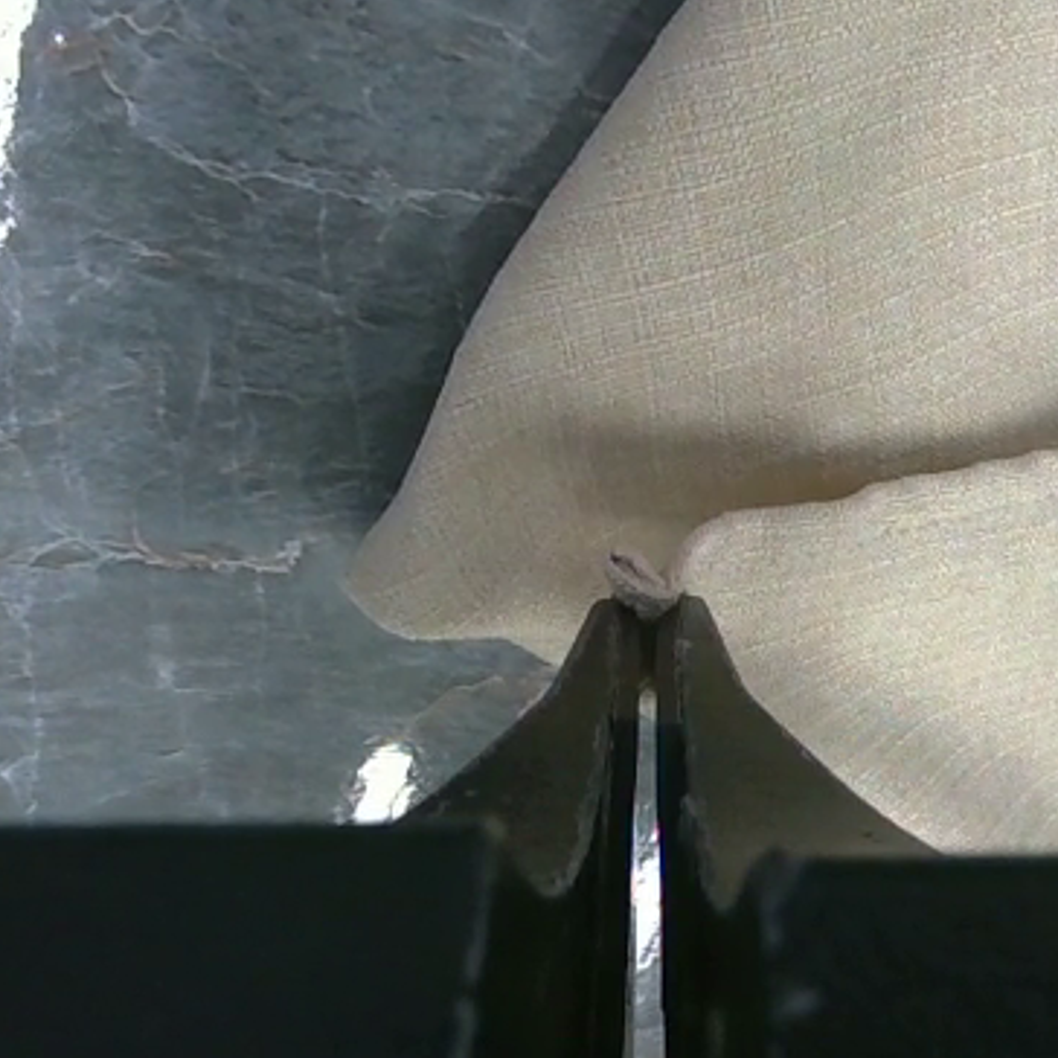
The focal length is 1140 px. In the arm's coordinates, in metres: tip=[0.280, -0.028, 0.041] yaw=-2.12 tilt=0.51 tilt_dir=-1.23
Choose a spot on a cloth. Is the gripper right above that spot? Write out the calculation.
Cloth: pixel (1044, 303)
Where the gripper would land: (616, 567)
Gap right in the picture ≈ 0.075 m
Gap up in the picture ≈ 0.026 m
Picture right, in the arm's axes = (cos(yaw), sin(yaw)) = (cos(-2.12), sin(-2.12)) = (-0.522, -0.853)
Picture up, in the arm's axes = (-sin(yaw), cos(yaw)) = (0.853, -0.522)
Move = gap right · picture right + gap up · picture up = 0.075 · (-0.522, -0.853) + 0.026 · (0.853, -0.522) = (-0.017, -0.078) m
Goal = tip + move = (0.280, -0.028) + (-0.017, -0.078) = (0.263, -0.106) m
Length of the move = √((-0.017)² + (-0.078)²) = 0.080 m
Lined up (within 0.02 m)? 0.080 ≥ 0.02, so no
